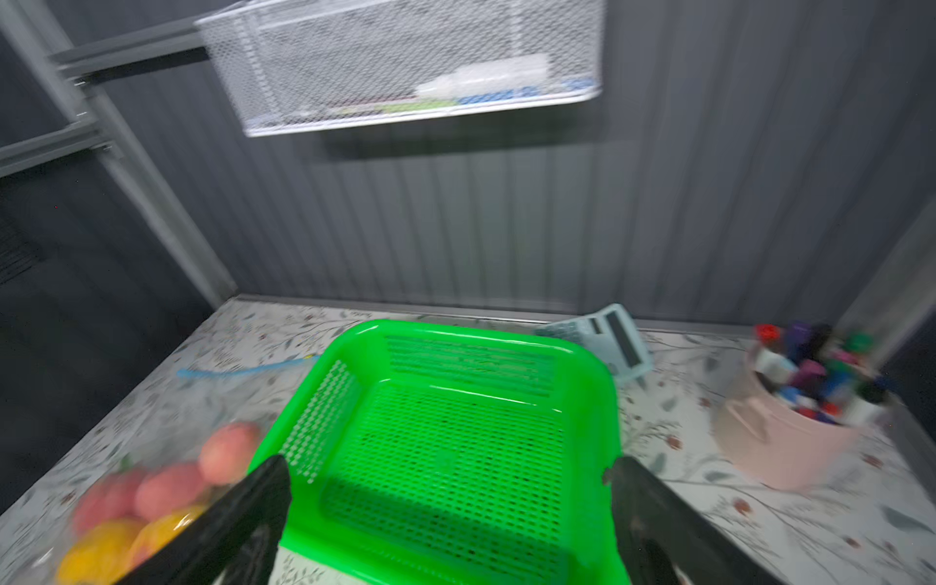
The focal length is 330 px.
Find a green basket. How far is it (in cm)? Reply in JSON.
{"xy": [443, 433], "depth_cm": 44.7}
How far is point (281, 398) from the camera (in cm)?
54.2
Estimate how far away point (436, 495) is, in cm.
39.1
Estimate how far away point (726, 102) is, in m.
0.360
